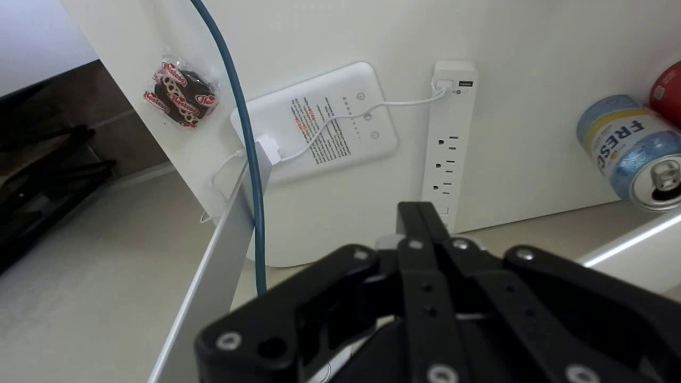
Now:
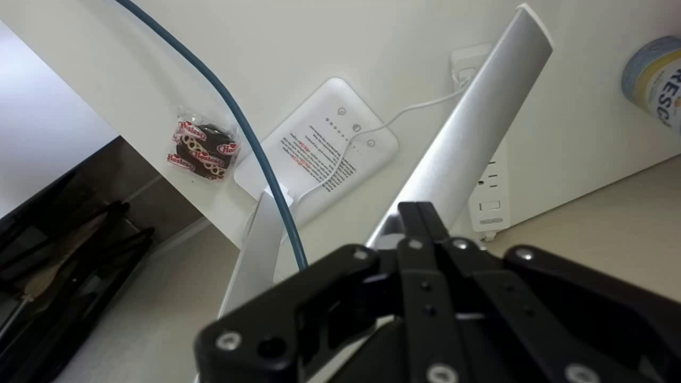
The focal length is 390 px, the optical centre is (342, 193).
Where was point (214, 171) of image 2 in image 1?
[187, 118]
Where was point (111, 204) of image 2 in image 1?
[76, 127]
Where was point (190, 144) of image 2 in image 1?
[169, 87]
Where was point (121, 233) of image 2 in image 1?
[80, 159]
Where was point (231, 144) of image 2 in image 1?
[209, 97]
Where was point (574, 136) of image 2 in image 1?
[527, 165]
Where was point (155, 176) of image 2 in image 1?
[128, 109]
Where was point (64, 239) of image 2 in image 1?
[18, 151]
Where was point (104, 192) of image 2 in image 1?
[70, 113]
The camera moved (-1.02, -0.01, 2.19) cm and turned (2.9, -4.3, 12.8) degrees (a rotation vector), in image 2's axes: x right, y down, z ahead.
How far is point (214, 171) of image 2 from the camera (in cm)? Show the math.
Same point in image 1: (187, 118)
Lens distortion: small
Without the rotation = (187, 118) rotated by (-2.9, 4.3, -12.8) degrees = (211, 172)
Disparity in x = 211 - 214 = -3 px, too small to triangulate
Depth by eye ≈ 45.1 cm
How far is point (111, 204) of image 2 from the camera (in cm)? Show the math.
Same point in image 1: (76, 127)
Lens distortion: small
Without the rotation = (76, 127) rotated by (-2.9, 4.3, -12.8) degrees = (112, 204)
Disparity in x = 112 - 111 = 1 px, too small to triangulate
Depth by eye ≈ 148.9 cm
